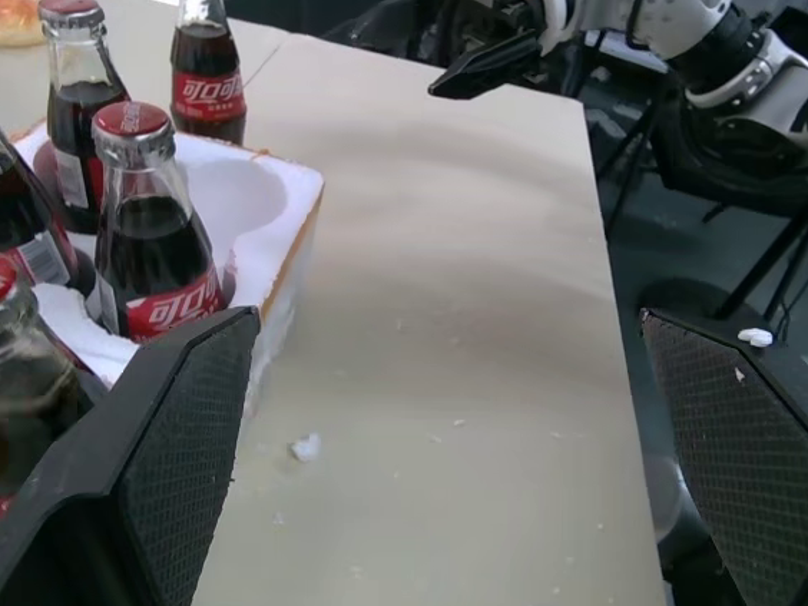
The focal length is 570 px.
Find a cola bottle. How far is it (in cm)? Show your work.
Location: (208, 102)
Edges: (172, 50), (235, 48)
Apparent span = √((235 - 172)² + (50 - 48)²) = 63 px
Actual span ≈ 4.2 cm
Distance from the camera = focal length · actual span / apparent span = 570 · 4.2 / 63 = 38.0 cm
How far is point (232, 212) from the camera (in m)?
0.318
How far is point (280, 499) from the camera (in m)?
0.294
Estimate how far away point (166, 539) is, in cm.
6.5
